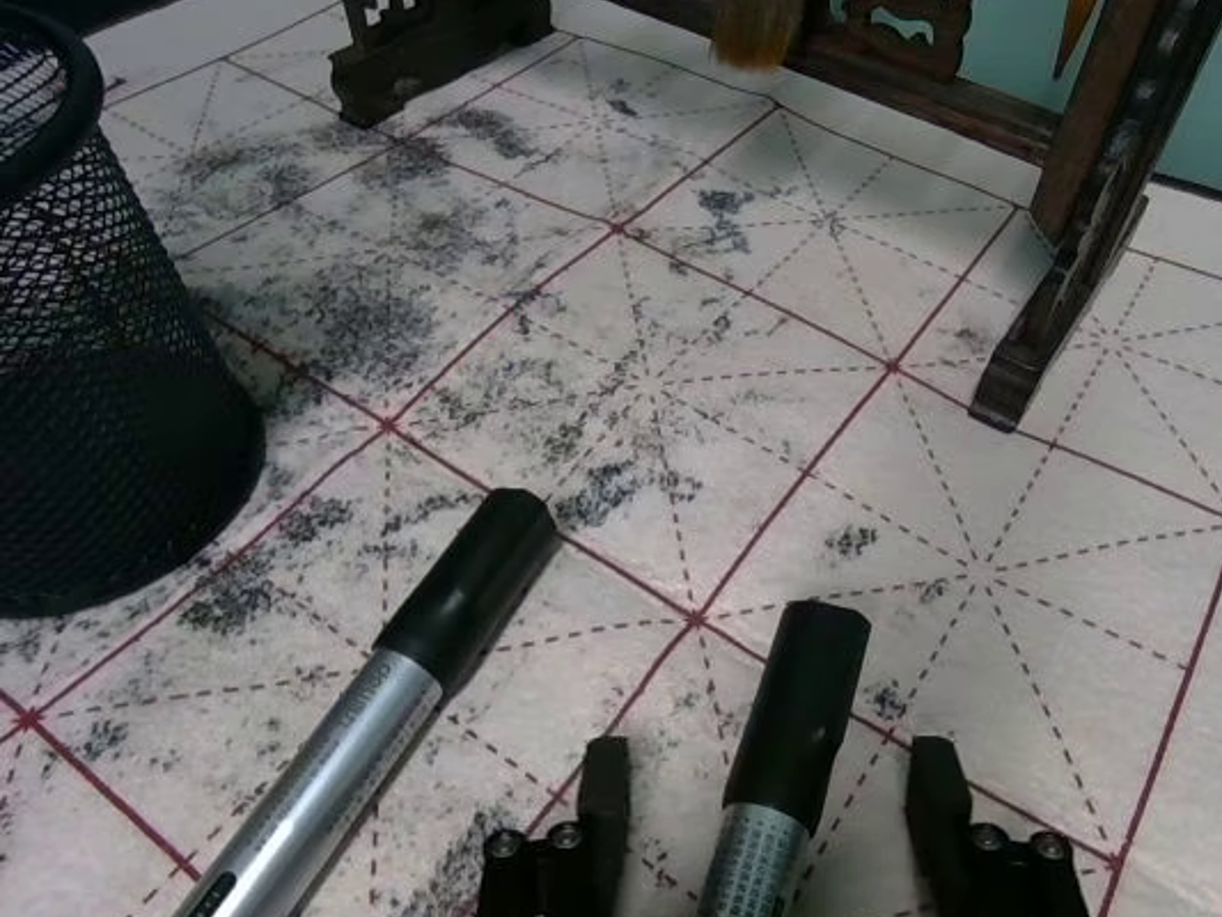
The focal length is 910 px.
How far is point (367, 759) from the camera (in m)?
0.172
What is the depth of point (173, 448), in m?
0.197
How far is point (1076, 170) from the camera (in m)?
0.228
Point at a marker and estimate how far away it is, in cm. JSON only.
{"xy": [436, 640], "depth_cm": 18.5}
